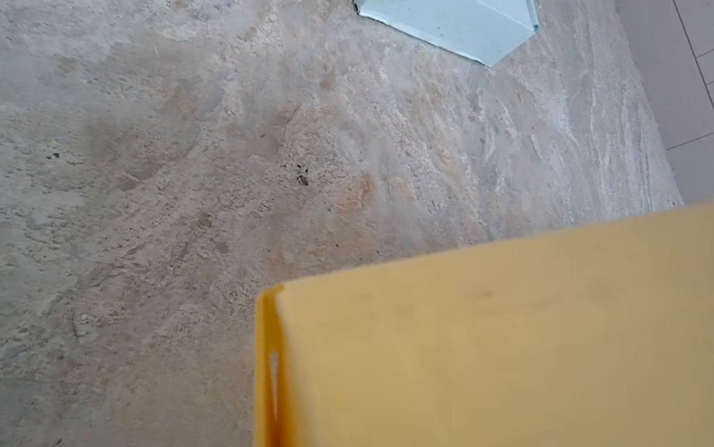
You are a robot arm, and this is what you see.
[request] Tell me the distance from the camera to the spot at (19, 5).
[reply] 0.157 meters
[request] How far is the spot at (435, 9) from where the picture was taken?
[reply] 0.318 meters
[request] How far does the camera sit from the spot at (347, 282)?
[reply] 0.066 meters
